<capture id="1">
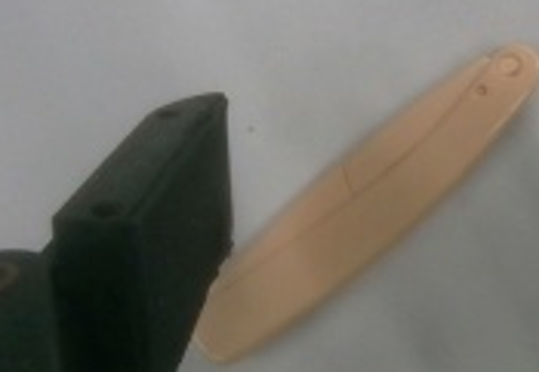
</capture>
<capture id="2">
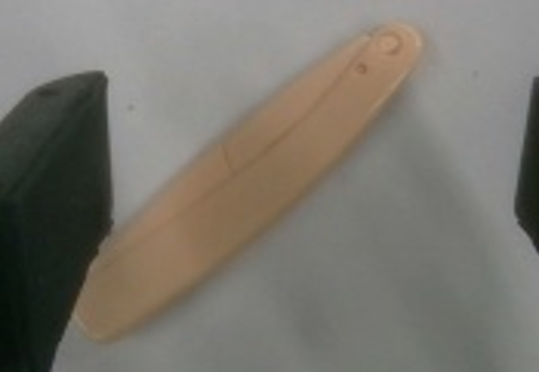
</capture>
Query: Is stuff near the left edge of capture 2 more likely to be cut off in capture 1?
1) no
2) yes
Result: 1
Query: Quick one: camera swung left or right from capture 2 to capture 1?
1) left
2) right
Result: 1
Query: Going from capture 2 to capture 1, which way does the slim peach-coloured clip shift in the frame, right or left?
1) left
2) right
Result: 2
